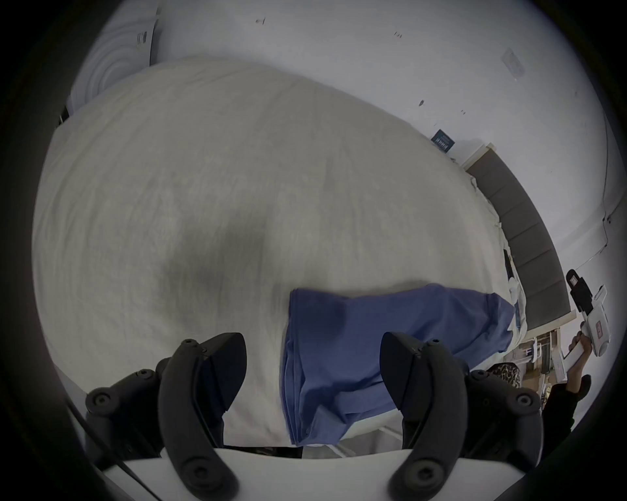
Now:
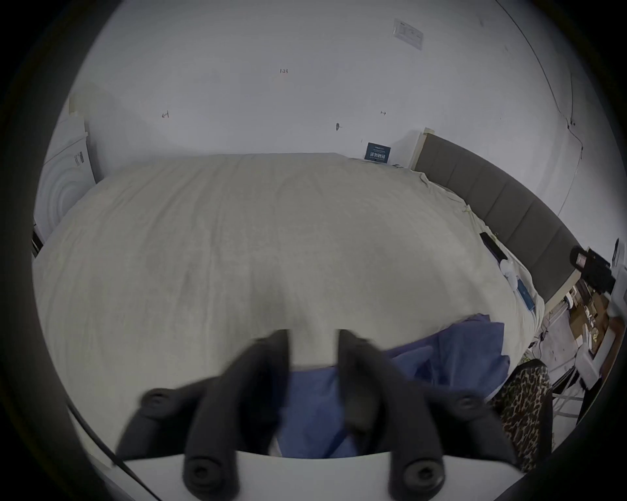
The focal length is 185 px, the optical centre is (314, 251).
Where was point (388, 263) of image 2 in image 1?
[457, 232]
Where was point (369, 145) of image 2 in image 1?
[439, 131]
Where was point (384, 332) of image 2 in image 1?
[458, 278]
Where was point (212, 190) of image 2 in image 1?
[322, 104]
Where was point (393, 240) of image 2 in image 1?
[458, 218]
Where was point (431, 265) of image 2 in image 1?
[477, 249]
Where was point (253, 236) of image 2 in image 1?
[378, 162]
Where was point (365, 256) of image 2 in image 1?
[446, 220]
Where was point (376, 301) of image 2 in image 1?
[453, 254]
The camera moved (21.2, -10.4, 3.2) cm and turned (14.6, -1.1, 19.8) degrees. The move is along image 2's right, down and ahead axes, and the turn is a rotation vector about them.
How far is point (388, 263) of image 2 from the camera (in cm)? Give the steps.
Same point in image 1: (457, 232)
Lens distortion: too large to triangulate
Depth ≈ 37.6 cm
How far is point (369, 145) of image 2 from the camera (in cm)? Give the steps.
Same point in image 1: (439, 131)
Lens distortion: too large to triangulate
Depth ≈ 101.4 cm
